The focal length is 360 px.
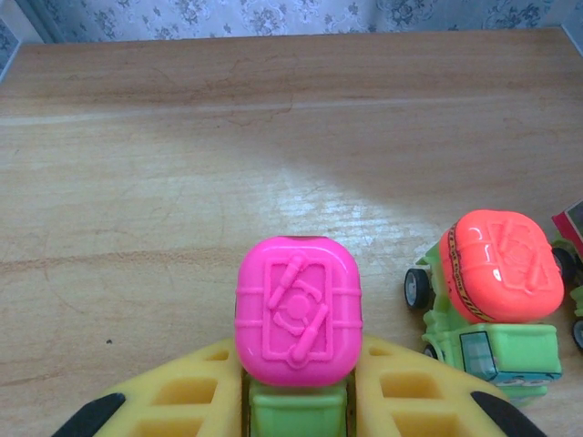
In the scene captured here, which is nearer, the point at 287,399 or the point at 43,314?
the point at 287,399

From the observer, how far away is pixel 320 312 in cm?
6.6

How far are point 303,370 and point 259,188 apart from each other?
0.088 meters

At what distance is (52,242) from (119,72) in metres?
0.093

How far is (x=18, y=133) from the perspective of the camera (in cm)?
15.5

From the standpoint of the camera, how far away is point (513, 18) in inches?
14.42

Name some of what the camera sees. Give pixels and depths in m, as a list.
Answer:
- orange-topped truck [492, 282]: 0.085 m
- top board [182, 137]: 0.154 m

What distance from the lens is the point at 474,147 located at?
0.496 ft

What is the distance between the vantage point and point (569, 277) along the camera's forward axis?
0.112 meters

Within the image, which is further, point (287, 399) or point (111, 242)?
point (111, 242)

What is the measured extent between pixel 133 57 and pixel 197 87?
1.67 inches

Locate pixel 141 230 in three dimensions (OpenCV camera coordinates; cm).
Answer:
(-5.6, 0.4, 13.1)

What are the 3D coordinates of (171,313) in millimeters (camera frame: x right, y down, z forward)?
(-40, 31, 116)

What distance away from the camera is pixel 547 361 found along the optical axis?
0.083 metres

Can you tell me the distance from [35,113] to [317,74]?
0.132 m

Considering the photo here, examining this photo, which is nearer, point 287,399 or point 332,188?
point 287,399

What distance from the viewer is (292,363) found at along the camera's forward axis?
0.064 meters

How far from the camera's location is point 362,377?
2.70 inches
